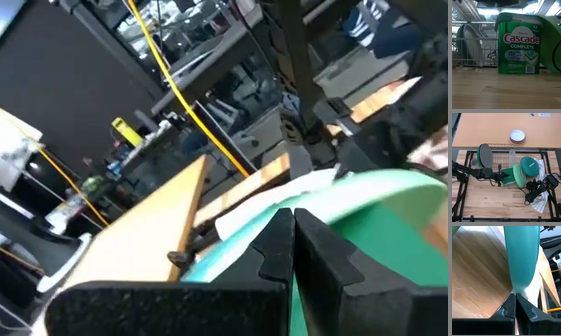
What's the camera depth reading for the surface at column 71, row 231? approx. 2815 millimeters
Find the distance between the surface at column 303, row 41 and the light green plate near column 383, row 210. approx. 290 millimeters
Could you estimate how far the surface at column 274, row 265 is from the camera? approx. 64 millimeters
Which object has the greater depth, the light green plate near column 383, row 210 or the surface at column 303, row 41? the surface at column 303, row 41
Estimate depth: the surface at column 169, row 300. approx. 35 millimeters
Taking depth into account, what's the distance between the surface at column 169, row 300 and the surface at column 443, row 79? approx. 312 millimeters
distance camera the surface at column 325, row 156 approx. 495 millimeters
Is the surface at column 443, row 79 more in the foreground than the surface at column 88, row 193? yes
